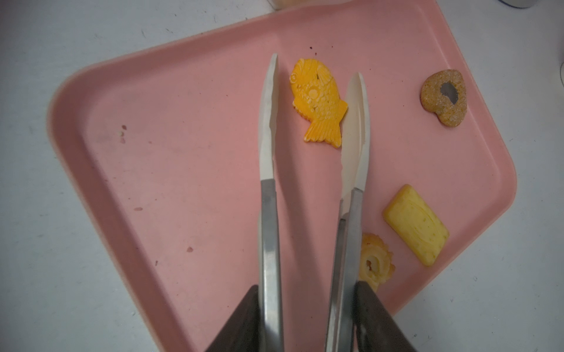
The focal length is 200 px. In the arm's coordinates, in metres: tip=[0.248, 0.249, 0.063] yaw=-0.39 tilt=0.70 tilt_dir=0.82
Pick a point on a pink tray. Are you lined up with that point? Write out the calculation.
Pink tray: pixel (183, 152)
Spot straight below the gripper: (283, 274)
Error right in the picture ≈ -0.069 m
Error up in the picture ≈ 0.075 m
Picture right, in the arm's axes = (cos(yaw), sin(yaw)) = (cos(-0.39), sin(-0.39)) = (0.925, -0.380)
Picture up, in the arm's axes = (-sin(yaw), cos(yaw)) = (0.380, 0.925)
Move = error right · picture right + error up · picture up = -0.069 · (0.925, -0.380) + 0.075 · (0.380, 0.925) = (-0.035, 0.096) m
New position = tip + move = (0.248, 0.249) + (-0.035, 0.096) = (0.213, 0.345) m
Length of the move = √((-0.035)² + 0.096²) = 0.102 m
Lined up (within 0.02 m)? 0.102 ≥ 0.02, so no
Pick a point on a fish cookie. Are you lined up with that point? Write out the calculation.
Fish cookie: pixel (317, 100)
Spot straight below the gripper: (283, 274)
Error right in the picture ≈ 0.020 m
Error up in the picture ≈ 0.116 m
Picture right, in the arm's axes = (cos(yaw), sin(yaw)) = (cos(-0.39), sin(-0.39)) = (0.925, -0.380)
Picture up, in the arm's axes = (-sin(yaw), cos(yaw)) = (0.380, 0.925)
Move = error right · picture right + error up · picture up = 0.020 · (0.925, -0.380) + 0.116 · (0.380, 0.925) = (0.063, 0.100) m
New position = tip + move = (0.248, 0.249) + (0.063, 0.100) = (0.311, 0.349) m
Length of the move = √(0.063² + 0.100²) = 0.118 m
Lined up (within 0.02 m)? 0.118 ≥ 0.02, so no
